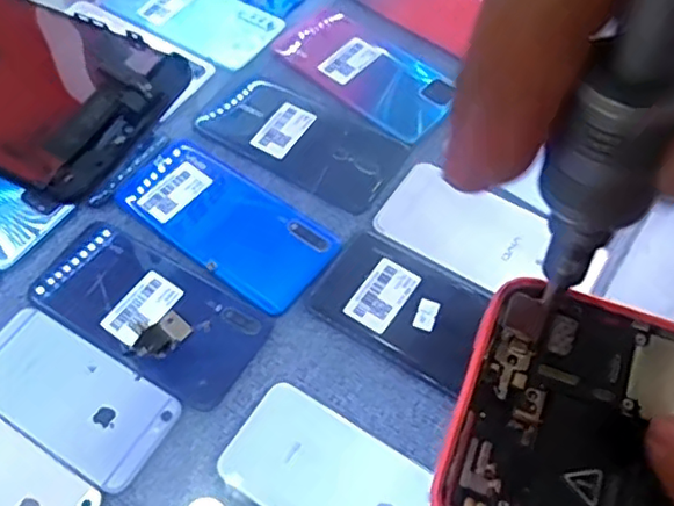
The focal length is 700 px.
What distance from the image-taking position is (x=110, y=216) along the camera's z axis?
505 mm

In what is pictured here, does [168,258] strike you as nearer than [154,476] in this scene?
No

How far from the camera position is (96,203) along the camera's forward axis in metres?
0.513

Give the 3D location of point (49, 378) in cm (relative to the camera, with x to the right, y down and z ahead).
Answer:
(-18.1, 7.9, 43.8)

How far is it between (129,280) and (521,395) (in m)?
0.377

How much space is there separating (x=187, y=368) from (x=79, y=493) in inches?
3.71

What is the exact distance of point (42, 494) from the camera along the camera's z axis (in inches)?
15.77

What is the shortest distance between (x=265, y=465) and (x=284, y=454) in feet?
0.044

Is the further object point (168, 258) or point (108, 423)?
point (168, 258)

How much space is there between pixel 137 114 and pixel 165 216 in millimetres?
322

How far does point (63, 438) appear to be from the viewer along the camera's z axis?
418 mm

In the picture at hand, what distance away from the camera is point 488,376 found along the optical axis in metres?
0.146

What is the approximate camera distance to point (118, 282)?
1.555 feet

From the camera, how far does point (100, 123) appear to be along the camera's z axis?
7.34 inches

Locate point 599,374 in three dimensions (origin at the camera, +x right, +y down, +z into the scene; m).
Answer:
(0.054, 0.025, 0.146)

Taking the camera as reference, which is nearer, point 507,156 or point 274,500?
point 507,156

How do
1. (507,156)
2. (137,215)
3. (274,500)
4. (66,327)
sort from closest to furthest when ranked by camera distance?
(507,156) < (274,500) < (66,327) < (137,215)

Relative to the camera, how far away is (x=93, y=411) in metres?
0.427

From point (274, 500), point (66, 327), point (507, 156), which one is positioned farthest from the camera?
point (66, 327)

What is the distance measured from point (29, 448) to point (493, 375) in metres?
0.356

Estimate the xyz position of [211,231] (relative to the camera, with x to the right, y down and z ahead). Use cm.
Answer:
(-8.9, -1.5, 50.0)

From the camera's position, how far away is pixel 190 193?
51.0 cm

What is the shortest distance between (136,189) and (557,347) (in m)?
0.423
